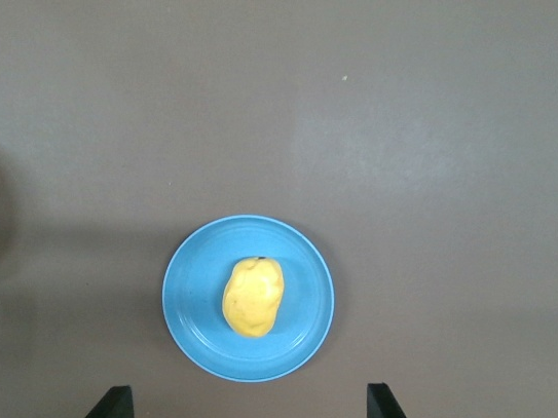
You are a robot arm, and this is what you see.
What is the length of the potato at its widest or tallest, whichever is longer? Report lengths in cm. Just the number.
8.8
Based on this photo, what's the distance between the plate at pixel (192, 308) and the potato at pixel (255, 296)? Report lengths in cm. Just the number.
9.5
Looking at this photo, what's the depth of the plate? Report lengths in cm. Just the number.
47.5
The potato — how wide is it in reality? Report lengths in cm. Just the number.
6.2
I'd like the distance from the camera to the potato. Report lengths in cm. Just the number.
42.4
